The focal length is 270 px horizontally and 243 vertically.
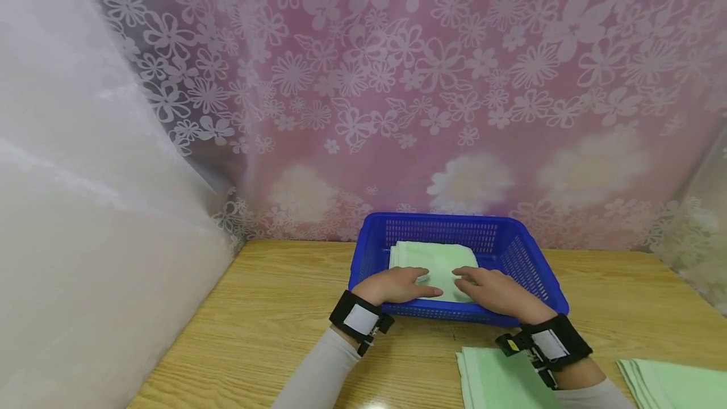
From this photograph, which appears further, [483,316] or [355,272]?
[355,272]

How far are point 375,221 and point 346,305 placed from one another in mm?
281

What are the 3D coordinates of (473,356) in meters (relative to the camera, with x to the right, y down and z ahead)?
(0.188, 0.275, 0.446)

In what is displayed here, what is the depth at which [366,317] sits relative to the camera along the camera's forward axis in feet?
1.214

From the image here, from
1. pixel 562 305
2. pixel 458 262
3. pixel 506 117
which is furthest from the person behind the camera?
pixel 458 262

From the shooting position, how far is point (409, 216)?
25.15 inches

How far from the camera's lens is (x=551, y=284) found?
45.5 centimetres

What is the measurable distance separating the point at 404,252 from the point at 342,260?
15.7 cm

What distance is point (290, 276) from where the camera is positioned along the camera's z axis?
0.644 m

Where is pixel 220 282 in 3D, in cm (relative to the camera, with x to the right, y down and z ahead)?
(-32.5, 20.2, 64.3)

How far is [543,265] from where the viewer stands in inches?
19.46

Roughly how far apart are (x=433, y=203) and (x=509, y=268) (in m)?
0.221

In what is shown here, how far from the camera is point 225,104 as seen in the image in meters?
0.498

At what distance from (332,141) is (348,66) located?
15.0 centimetres

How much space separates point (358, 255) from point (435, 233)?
20.7 cm

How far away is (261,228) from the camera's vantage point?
2.452ft

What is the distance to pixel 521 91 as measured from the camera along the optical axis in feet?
1.490

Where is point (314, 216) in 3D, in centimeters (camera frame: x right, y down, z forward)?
(-11.3, 3.4, 69.5)

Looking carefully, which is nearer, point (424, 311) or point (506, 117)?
point (424, 311)

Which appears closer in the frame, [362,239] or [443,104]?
[443,104]

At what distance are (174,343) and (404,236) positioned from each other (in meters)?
0.525

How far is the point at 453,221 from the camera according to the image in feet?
2.062

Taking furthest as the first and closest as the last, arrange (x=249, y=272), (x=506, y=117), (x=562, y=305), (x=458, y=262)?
(x=249, y=272)
(x=458, y=262)
(x=506, y=117)
(x=562, y=305)
